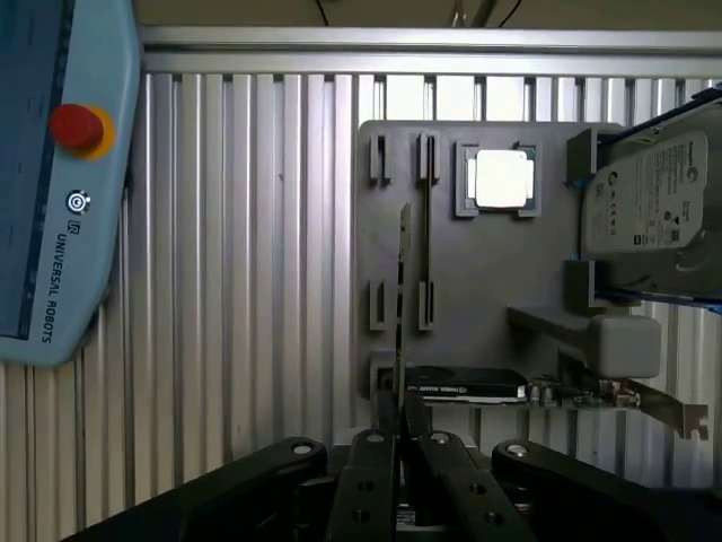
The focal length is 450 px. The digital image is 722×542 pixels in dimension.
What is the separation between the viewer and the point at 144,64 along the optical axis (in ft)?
1.137

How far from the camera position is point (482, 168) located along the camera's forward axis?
329 mm

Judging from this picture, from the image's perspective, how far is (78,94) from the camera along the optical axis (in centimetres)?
30.3

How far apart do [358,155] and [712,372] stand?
334 millimetres

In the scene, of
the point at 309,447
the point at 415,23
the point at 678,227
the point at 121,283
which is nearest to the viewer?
the point at 309,447

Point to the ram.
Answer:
(402, 299)

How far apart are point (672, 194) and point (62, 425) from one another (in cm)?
45.7

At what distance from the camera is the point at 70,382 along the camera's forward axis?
0.353m

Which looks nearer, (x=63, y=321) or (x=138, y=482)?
(x=63, y=321)

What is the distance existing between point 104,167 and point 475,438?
346 millimetres

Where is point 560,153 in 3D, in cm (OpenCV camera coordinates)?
(15.5, -9.5, 34.1)

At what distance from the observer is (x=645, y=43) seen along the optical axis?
34.6 cm

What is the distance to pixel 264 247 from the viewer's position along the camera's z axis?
35.1 cm

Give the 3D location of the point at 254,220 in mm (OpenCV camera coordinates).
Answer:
(-84, -44, 353)

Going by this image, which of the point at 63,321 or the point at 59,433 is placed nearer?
the point at 63,321

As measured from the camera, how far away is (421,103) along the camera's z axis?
1.144 ft

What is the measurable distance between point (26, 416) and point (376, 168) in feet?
1.117

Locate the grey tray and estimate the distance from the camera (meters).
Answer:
(486, 295), 0.344 meters

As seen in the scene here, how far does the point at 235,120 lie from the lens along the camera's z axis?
349mm
